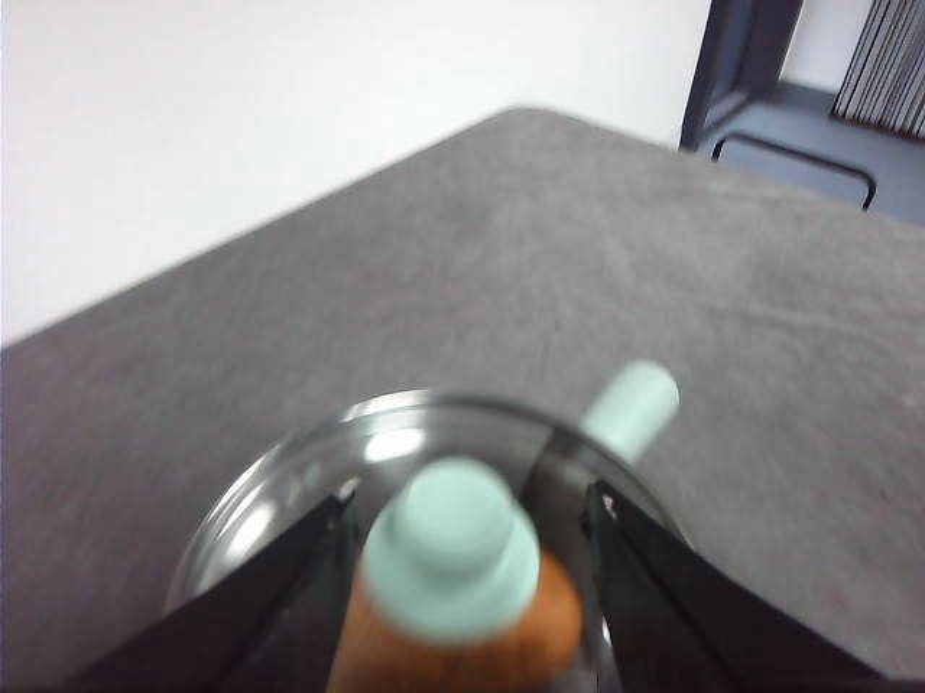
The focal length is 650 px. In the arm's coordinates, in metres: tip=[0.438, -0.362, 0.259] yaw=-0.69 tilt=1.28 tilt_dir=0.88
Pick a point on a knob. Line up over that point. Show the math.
Knob: pixel (450, 556)
Going straight down, the gripper lands at: (475, 639)
Error right in the image ~ -0.006 m
Error up in the image ~ 0.011 m
Image right, in the arm's axes = (cos(yaw), sin(yaw)) = (cos(-0.69), sin(-0.69)) = (0.771, -0.637)
Image up, in the arm's axes = (-sin(yaw), cos(yaw)) = (0.637, 0.771)
Move = error right * image right + error up * image up = -0.006 * (0.771, -0.637) + 0.011 * (0.637, 0.771) = (0.002, 0.012) m
Goal = tip + move = (0.438, -0.362) + (0.002, 0.012) = (0.440, -0.350) m
Distance to move = sqrt(0.002**2 + 0.012**2) = 0.012 m
Lined up before moving (within 0.02 m)? 0.012 < 0.02, so yes
